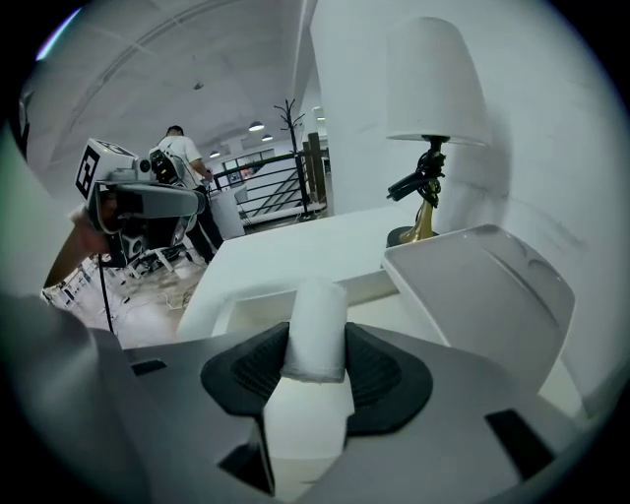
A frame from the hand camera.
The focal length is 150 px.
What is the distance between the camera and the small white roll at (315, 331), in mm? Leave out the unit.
92
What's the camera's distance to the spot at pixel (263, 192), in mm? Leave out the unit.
2539
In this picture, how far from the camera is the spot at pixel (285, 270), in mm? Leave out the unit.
304
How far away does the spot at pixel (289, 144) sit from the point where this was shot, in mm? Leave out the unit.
5091
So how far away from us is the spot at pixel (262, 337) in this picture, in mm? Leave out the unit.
75
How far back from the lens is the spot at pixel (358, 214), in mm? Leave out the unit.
477
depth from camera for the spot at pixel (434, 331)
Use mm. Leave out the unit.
87
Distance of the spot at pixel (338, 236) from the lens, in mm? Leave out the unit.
381
